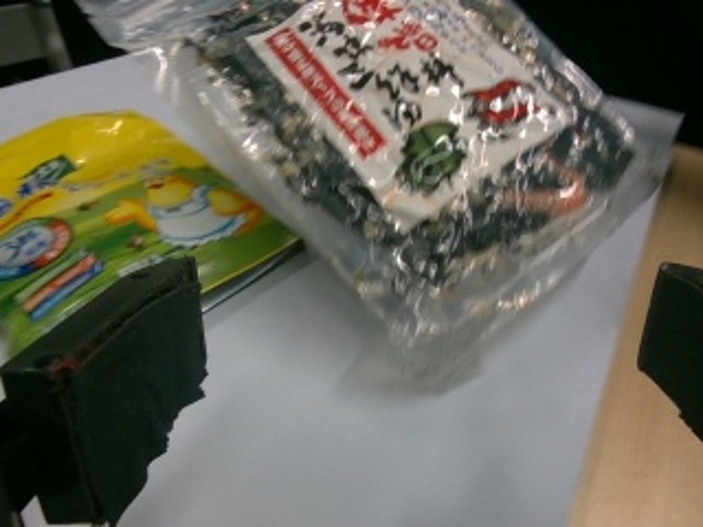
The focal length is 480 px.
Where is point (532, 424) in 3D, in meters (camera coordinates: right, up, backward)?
(0.071, -0.063, -0.182)

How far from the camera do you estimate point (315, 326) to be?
0.717 feet

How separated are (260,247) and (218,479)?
0.360ft

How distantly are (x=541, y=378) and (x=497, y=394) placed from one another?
0.88 inches

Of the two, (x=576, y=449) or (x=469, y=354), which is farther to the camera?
(x=469, y=354)

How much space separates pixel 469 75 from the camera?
0.21m

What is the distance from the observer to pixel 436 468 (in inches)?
6.64

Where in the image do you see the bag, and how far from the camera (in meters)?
[429, 141], 0.195 meters

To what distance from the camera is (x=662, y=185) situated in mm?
350

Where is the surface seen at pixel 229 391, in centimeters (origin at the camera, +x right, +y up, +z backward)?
(-4.8, -5.1, -19.1)

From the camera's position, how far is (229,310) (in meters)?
0.23

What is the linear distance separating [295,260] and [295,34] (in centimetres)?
10.9

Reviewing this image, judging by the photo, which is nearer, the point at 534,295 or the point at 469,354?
the point at 469,354

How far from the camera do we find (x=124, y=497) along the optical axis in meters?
0.07

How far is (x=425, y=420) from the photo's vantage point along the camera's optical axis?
18.3 cm

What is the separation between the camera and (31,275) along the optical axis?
21.2 cm

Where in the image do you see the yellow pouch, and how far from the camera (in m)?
(77, 231), 0.231 m

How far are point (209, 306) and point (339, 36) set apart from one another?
0.14 m

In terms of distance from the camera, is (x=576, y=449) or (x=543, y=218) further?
(x=543, y=218)
